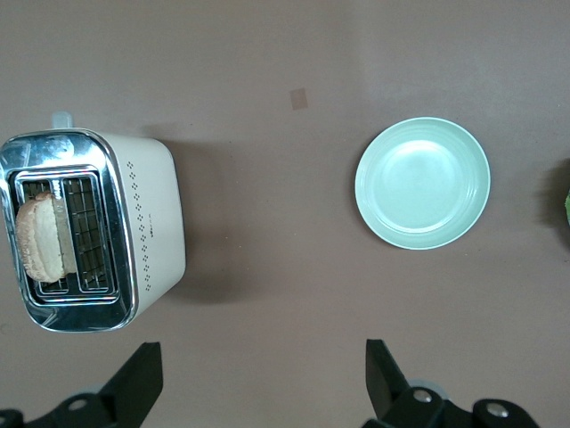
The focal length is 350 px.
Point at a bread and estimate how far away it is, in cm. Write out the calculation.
Location: (40, 247)
Endpoints: (31, 200), (55, 281)
Span in pixels = sqrt((55 - 31)^2 + (281 - 200)^2) = 84 px
Real span ≈ 9.6 cm
Distance from the camera = focal length * real span / span in pixels = 350 * 9.6 / 84 = 40.0 cm
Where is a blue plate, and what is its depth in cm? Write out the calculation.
Location: (422, 185)
Endpoints: (355, 183), (489, 183)
Span in pixels = 489 - 355 = 134 px
Real span ≈ 20.0 cm
Distance from the camera = focal length * real span / span in pixels = 350 * 20.0 / 134 = 52.2 cm
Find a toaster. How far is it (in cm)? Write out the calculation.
Location: (113, 183)
Endpoints: (80, 128), (109, 329)
Span in pixels = sqrt((109 - 80)^2 + (329 - 128)^2) = 203 px
Real span ≈ 24.2 cm
Distance from the camera = focal length * real span / span in pixels = 350 * 24.2 / 203 = 41.7 cm
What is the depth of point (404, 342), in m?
0.584
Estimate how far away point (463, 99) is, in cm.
51.5
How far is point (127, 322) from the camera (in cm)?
42.4
